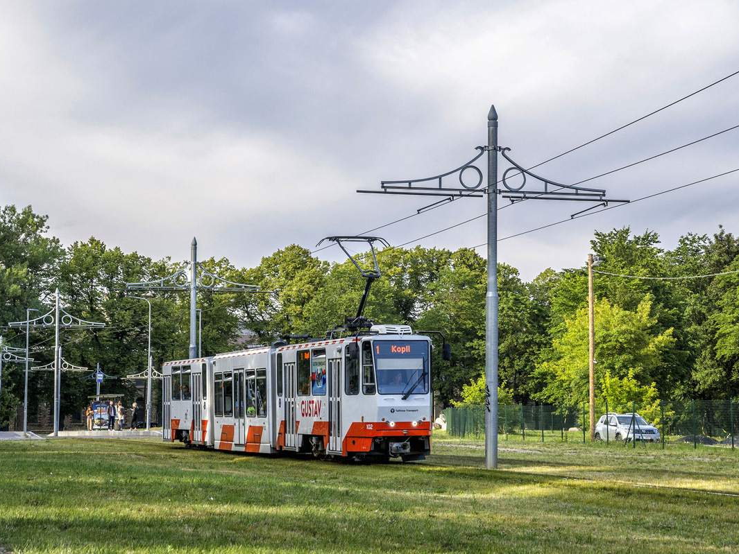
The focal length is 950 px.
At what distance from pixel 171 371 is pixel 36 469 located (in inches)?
787

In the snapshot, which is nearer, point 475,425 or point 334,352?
point 334,352

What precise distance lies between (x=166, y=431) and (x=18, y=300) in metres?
30.3

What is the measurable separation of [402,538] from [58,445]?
86.5ft

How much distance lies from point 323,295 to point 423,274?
1247 centimetres

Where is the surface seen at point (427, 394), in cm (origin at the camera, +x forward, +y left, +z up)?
(2386, -147, -295)

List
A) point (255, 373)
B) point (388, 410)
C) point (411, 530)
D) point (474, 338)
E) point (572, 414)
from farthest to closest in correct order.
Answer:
point (474, 338)
point (572, 414)
point (255, 373)
point (388, 410)
point (411, 530)

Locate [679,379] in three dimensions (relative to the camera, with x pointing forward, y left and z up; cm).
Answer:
(6209, -2048, -679)

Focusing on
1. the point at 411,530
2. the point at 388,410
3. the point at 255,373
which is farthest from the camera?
the point at 255,373

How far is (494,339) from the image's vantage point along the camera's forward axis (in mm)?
22564

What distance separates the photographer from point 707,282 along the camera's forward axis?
68.2 metres

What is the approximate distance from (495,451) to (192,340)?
21.8 metres

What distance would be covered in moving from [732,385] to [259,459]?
44.9m

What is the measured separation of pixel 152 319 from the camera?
2951 inches

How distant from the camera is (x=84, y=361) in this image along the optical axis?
73224 millimetres

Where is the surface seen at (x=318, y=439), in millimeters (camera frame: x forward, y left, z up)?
(25393, 1351, -4339)

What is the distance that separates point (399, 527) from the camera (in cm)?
1025

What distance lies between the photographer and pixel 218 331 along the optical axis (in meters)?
77.0

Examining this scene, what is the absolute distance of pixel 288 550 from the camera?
332 inches

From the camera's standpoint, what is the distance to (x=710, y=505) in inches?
516

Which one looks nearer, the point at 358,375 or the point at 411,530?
the point at 411,530

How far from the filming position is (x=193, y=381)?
3492 centimetres

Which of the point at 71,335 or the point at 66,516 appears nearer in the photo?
the point at 66,516
